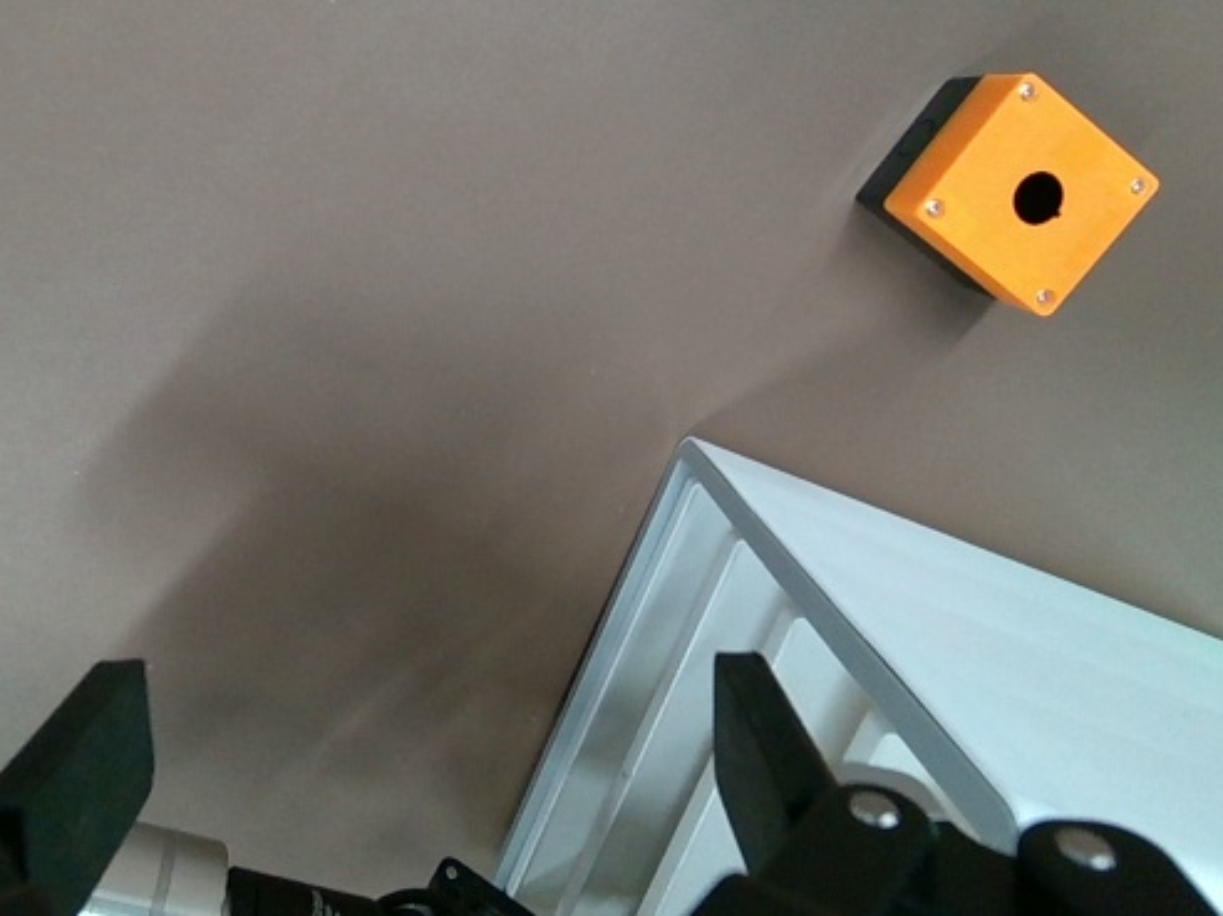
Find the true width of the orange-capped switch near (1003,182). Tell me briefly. To fit around the orange-capped switch near (1003,182), the fingers should spread 9.6 cm.
